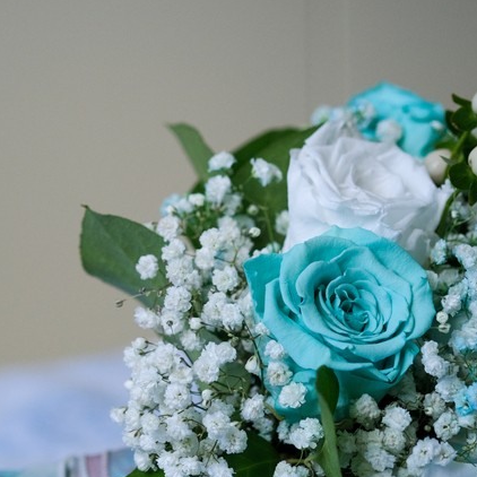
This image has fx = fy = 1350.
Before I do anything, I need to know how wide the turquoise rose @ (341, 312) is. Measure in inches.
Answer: That'd be about 2.4 inches.
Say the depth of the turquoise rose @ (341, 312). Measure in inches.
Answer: That's 16.0 inches.
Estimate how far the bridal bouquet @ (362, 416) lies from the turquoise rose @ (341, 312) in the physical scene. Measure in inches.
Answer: That's roughly 1.3 inches.
